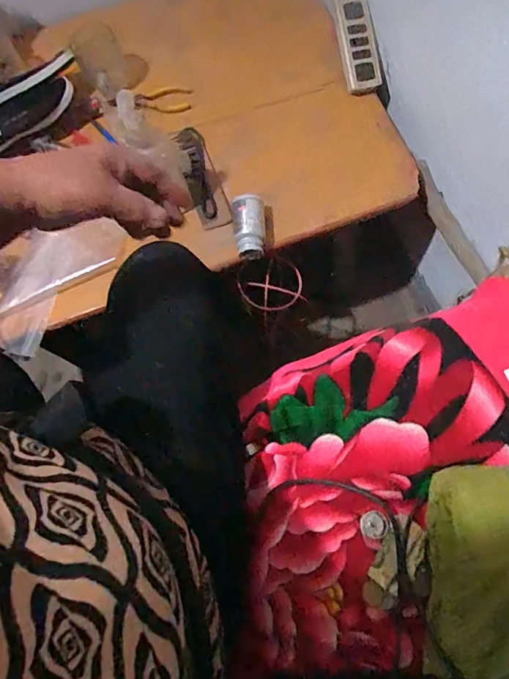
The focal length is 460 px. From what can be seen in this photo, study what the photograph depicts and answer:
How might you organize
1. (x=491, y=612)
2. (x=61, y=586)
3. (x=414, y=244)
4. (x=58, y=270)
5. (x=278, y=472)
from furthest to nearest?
(x=414, y=244) > (x=58, y=270) > (x=278, y=472) > (x=491, y=612) > (x=61, y=586)

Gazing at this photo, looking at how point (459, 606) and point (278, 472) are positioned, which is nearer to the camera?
point (459, 606)

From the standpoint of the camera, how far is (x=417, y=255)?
3.261 feet

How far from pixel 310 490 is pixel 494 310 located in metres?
0.282

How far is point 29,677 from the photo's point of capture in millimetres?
201

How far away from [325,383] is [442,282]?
0.659m

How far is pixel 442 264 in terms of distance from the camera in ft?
3.311

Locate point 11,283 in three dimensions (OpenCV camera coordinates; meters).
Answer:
(-0.378, -0.091, 0.750)

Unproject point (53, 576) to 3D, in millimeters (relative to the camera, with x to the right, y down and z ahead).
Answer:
(-91, 108, 227)

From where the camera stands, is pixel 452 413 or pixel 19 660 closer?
pixel 19 660

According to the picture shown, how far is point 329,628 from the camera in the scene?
439 mm

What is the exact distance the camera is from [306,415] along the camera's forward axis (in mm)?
525

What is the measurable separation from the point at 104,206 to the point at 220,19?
2.279 ft

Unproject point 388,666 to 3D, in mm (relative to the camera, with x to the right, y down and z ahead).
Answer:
(117, 279, 407)

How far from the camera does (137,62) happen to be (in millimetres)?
893

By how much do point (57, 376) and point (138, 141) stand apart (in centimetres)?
39.9

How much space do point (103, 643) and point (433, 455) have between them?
1.074 ft

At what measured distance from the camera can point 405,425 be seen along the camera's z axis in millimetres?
459

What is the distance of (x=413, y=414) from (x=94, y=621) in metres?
0.341

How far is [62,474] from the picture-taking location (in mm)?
280

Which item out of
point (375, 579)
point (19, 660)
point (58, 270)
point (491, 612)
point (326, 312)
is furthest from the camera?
point (326, 312)

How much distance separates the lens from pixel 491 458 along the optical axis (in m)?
0.444

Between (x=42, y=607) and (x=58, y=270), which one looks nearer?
(x=42, y=607)
